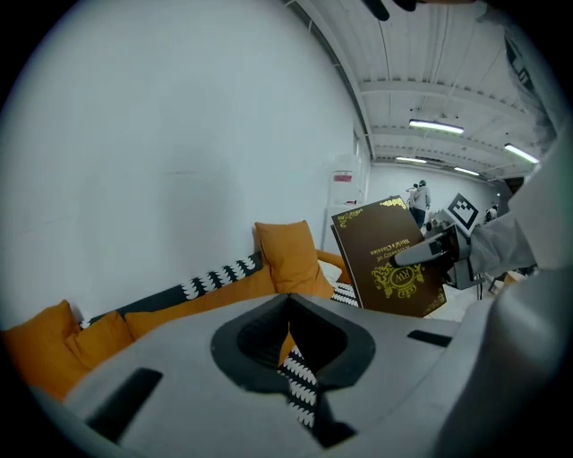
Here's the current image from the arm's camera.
Depth estimate for the seat at 346,292, please. Report lengths in inches. Round it. Digits only.
Answer: 30
Checking: how far is the spot at 257,279 from my camera right now (inches)? Round it. Digits only.
Answer: 20
I'm trying to figure out if the spot at 235,168 or the book at 390,259 is closer to the camera. Which?
Answer: book at 390,259
Depth of the spot at 269,165 from the viewer (inches)? Round it. Digits only.
Answer: 25
Find which of the spot at 256,176 and the spot at 193,188 lies farther from the camera.
Answer: spot at 256,176
